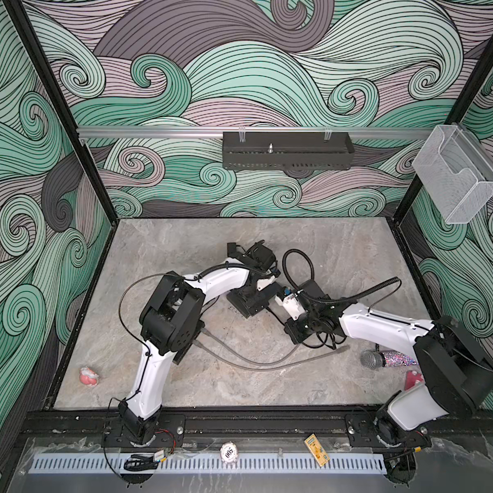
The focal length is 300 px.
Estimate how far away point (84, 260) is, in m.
1.064
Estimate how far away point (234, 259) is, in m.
0.723
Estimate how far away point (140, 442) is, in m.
0.660
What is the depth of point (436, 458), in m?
0.714
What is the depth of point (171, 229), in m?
1.220
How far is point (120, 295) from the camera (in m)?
1.021
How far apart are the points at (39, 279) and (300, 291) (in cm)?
71.7
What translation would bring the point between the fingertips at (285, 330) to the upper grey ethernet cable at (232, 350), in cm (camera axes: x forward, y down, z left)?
-1.3, 5.6, 15.9
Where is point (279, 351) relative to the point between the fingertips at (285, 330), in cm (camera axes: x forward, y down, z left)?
-1.4, 6.1, 2.2
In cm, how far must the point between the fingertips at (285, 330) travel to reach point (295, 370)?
11.5
